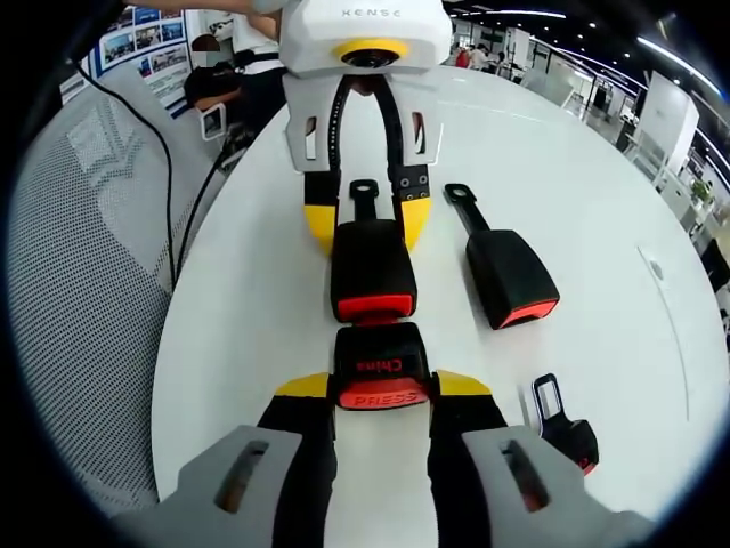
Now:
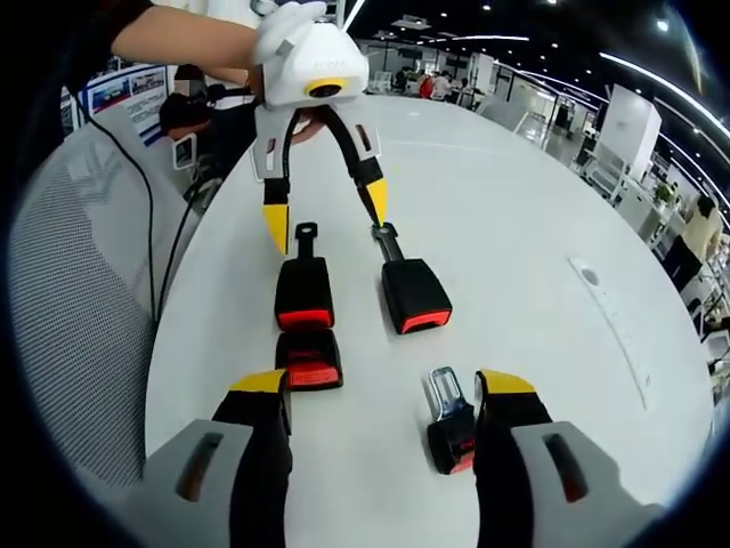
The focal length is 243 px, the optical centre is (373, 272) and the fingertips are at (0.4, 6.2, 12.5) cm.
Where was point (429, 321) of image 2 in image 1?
[531, 313]
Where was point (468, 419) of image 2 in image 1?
[568, 438]
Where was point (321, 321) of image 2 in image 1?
[399, 309]
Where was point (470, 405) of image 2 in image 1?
[570, 422]
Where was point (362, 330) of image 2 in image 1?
[446, 321]
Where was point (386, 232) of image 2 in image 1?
[462, 195]
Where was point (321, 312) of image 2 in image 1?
[398, 297]
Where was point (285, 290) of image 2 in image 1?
[343, 265]
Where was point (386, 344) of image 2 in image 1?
[476, 339]
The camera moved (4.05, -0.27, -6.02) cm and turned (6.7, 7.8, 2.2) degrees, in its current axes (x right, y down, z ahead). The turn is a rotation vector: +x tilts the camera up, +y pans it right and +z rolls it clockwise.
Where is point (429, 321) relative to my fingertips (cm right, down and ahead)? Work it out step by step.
In image 1: (531, 313)
Lens distortion: too large to triangulate
Depth ≈ 21.0 cm
Right of the camera ≈ 5.0 cm
Down from the camera ≈ 4.4 cm
Offset = (right, down, depth) - fingertips = (5.0, 4.4, 21.0) - (0.4, 6.2, 12.5) = (4.6, -1.8, 8.5) cm
Between the fingers? no
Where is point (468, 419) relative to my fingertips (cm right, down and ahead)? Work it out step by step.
In image 1: (568, 438)
Lens distortion: too large to triangulate
Depth ≈ 14.2 cm
Right of the camera ≈ 6.8 cm
Down from the camera ≈ 10.6 cm
Offset = (right, down, depth) - fingertips = (6.8, 10.6, 14.2) - (0.4, 6.2, 12.5) = (6.4, 4.4, 1.7) cm
Between the fingers? no
